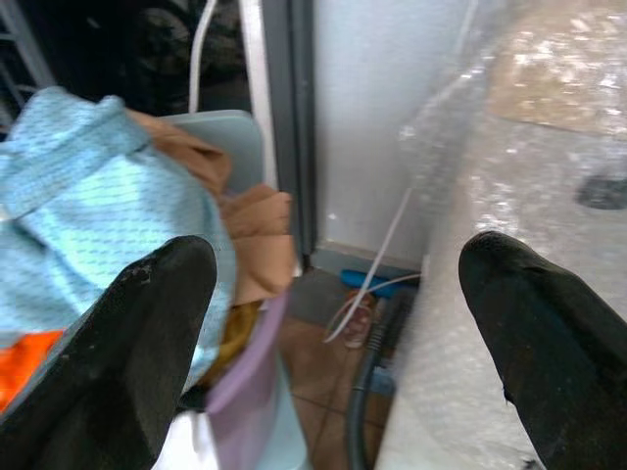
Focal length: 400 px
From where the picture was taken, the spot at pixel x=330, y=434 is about 0.819 m away.
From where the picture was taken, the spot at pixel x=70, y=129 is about 0.261 m away.
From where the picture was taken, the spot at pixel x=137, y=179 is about 0.254 m away.
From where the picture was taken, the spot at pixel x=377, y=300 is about 1.005 m away.
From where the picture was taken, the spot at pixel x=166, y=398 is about 0.074 m away.
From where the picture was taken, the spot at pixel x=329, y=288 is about 1.020 m away.
